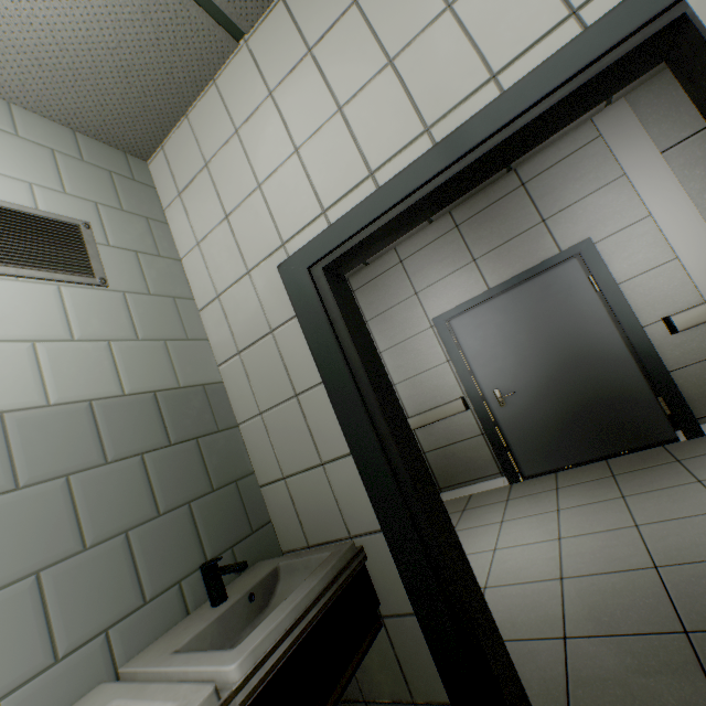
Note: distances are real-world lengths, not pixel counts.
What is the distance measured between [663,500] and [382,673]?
7.94 feet

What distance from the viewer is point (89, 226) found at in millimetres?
1633

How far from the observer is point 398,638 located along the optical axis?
1.45 m

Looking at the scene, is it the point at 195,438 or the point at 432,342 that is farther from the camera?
the point at 432,342

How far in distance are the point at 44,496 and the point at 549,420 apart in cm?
426

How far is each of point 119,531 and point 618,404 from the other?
4291 millimetres

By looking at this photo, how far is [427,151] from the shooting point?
1292mm

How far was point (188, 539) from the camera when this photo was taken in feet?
4.62

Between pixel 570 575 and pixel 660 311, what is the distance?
2.75 meters

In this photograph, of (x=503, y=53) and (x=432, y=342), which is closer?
(x=503, y=53)

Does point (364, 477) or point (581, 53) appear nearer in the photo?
point (581, 53)

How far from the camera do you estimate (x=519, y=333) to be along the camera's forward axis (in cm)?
406

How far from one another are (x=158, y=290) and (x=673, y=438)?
4.58m

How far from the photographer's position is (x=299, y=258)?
1.59 m

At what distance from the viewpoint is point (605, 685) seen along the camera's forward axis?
57.7 inches

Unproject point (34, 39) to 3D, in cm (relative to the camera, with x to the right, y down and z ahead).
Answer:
(-129, -127, 143)

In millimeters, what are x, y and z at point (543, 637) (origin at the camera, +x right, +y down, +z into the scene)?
(988, 1475, 1833)

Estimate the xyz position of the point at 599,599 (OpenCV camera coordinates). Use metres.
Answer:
(1.34, 1.34, 1.92)

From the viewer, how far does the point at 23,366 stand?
4.00 feet

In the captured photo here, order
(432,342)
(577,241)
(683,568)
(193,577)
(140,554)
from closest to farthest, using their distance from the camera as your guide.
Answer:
(140,554)
(193,577)
(683,568)
(577,241)
(432,342)

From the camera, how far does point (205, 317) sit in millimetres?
1939

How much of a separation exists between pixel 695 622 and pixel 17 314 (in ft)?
10.0

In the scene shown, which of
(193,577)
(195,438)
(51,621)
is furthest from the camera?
(195,438)
